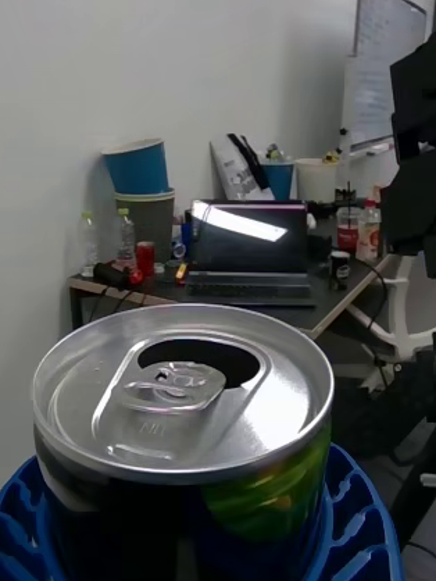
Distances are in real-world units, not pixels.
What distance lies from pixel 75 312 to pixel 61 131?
0.556 metres

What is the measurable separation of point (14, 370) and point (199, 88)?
129.3 centimetres

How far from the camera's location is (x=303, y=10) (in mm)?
2875

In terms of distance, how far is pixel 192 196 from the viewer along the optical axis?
2222 mm

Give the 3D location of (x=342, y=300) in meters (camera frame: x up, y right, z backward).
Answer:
(-0.028, 0.336, -1.509)

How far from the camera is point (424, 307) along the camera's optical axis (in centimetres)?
216.6

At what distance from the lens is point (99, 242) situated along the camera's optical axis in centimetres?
176.8

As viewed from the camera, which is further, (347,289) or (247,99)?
(247,99)

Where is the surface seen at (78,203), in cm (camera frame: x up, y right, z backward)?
(26.9, -43.2, -165.5)

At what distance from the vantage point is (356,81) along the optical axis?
9.605 ft

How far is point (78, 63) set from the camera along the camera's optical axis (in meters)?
1.549

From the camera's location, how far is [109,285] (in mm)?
1612

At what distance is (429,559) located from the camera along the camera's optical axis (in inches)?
62.83

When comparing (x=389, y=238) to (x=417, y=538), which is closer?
(x=389, y=238)

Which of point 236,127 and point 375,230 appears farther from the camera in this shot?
point 236,127

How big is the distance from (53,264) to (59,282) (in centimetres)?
6.5

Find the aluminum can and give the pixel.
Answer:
[190,488]

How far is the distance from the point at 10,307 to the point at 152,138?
31.42 inches
